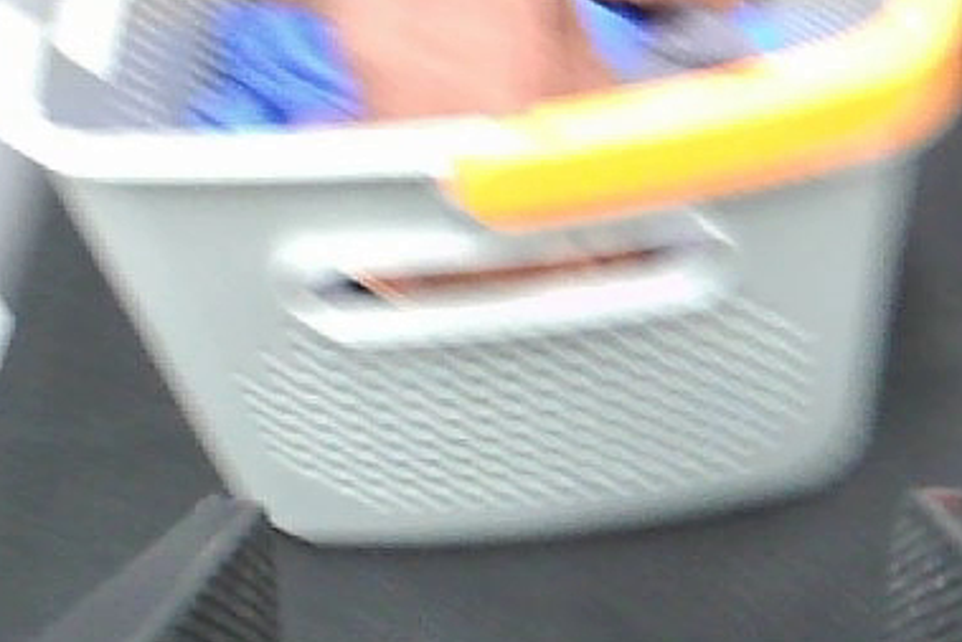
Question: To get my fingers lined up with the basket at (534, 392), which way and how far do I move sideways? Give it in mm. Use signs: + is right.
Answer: -9

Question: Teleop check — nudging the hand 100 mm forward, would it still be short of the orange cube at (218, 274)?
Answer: can't see any orange cube

